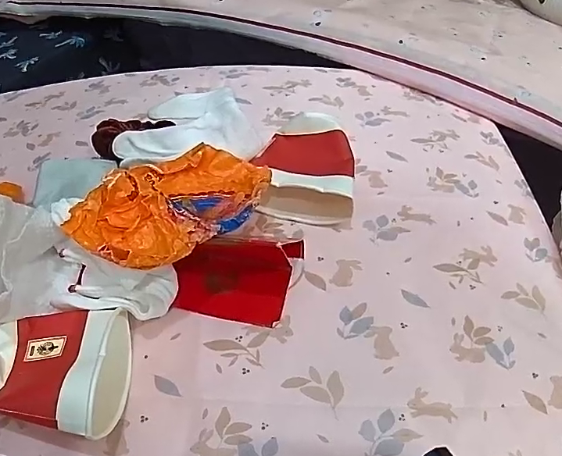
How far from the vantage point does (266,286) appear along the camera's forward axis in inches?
11.95

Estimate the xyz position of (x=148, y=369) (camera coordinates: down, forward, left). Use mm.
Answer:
(82, 264, 77)

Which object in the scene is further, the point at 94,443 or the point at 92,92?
the point at 92,92

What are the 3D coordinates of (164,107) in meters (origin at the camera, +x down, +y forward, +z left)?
(-0.098, 0.368, 0.089)

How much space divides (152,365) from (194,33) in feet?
1.93

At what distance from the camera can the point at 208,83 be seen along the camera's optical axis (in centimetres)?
50.2

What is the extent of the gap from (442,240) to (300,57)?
321 mm

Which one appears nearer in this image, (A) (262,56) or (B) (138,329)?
(B) (138,329)

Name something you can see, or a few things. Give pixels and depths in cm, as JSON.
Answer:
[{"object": "white plastic bag", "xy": [28, 261], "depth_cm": 26.0}, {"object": "flat red packet", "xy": [239, 284], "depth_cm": 30.6}, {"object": "red-and-white paper cup", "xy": [59, 374], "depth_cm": 22.1}, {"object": "crumpled orange wrapper", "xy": [161, 210], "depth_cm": 26.1}]

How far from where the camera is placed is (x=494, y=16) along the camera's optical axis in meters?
0.65

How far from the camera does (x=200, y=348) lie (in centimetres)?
27.3

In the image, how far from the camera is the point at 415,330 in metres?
0.28

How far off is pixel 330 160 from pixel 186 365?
179 mm

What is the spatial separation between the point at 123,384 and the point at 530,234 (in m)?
0.32

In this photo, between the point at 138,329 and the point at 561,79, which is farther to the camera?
the point at 561,79

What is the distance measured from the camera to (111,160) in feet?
1.21

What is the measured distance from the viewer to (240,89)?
0.49 m

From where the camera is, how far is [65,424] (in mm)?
200
